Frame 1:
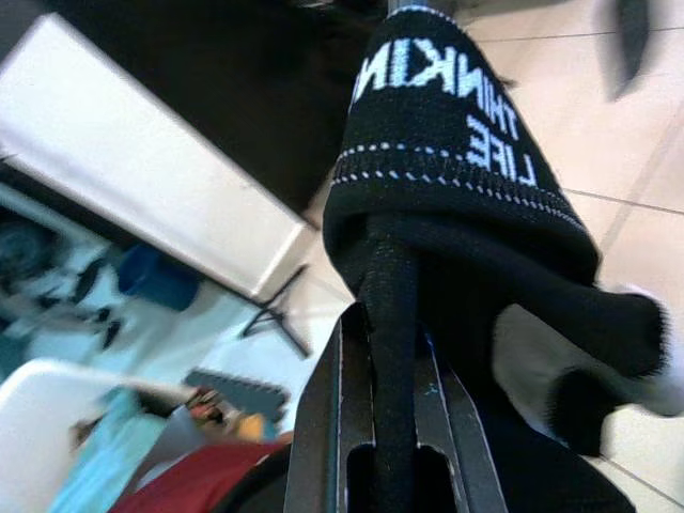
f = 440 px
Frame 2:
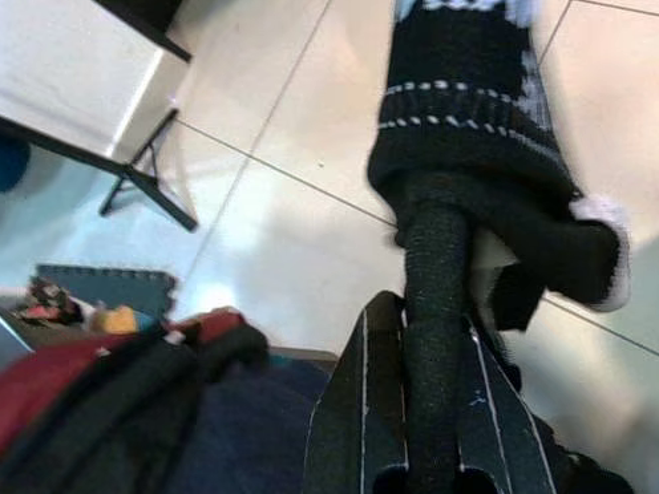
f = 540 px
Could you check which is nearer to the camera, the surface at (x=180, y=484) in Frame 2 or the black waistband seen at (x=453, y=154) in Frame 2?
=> the black waistband seen at (x=453, y=154) in Frame 2
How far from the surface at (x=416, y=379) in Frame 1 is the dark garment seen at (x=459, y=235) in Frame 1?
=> ~30mm
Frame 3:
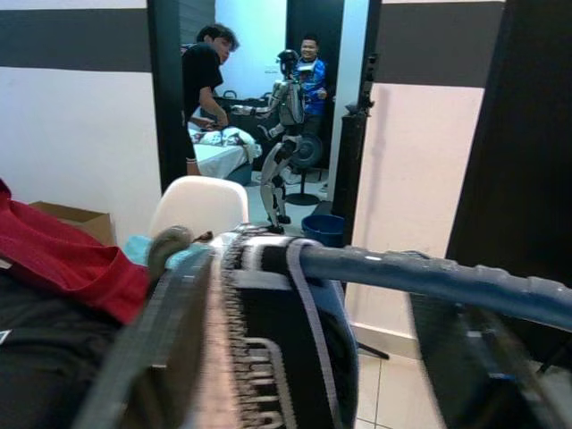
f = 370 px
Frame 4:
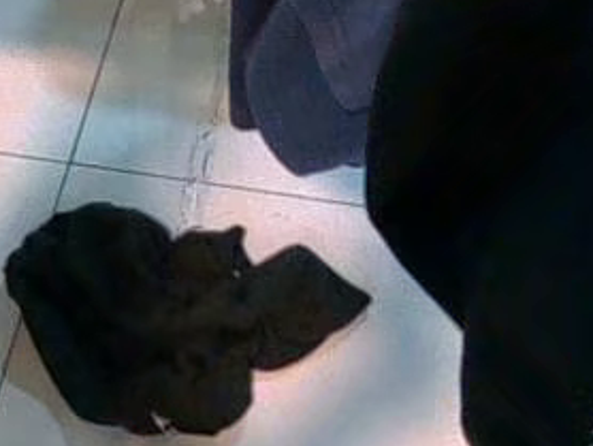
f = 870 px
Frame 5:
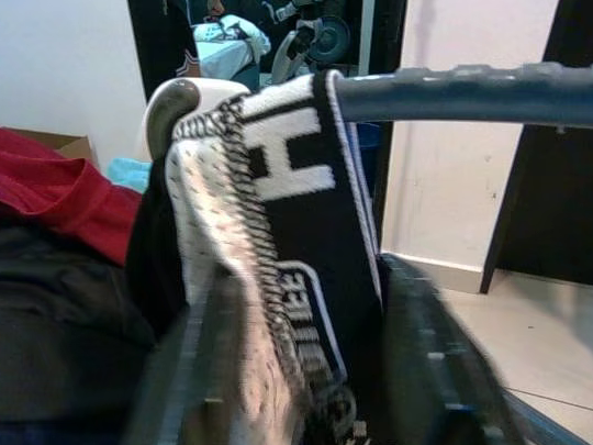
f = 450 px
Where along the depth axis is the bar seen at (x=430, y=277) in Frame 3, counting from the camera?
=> ~77mm
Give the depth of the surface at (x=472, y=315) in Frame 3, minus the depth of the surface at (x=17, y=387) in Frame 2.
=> -311mm
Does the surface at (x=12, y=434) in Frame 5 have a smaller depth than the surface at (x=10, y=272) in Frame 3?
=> yes
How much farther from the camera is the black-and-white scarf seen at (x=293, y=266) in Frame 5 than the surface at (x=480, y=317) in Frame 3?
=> 23mm
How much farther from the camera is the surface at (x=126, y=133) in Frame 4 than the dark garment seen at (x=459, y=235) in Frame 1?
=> 1052mm
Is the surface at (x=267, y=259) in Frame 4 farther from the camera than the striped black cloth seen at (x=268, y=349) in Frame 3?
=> yes
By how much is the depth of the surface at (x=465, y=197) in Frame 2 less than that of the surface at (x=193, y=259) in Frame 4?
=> 883mm
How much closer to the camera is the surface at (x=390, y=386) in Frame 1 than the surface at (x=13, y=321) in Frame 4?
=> 883mm
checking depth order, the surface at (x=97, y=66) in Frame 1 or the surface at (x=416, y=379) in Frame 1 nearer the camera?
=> the surface at (x=416, y=379) in Frame 1
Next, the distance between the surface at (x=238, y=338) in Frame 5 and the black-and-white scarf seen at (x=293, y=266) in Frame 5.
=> ~21mm
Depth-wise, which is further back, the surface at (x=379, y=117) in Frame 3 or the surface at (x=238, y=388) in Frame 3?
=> the surface at (x=379, y=117) in Frame 3
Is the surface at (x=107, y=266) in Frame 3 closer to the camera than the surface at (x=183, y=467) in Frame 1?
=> yes
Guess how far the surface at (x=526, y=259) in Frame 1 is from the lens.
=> ~94mm
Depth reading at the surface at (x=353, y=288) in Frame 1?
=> ~105mm
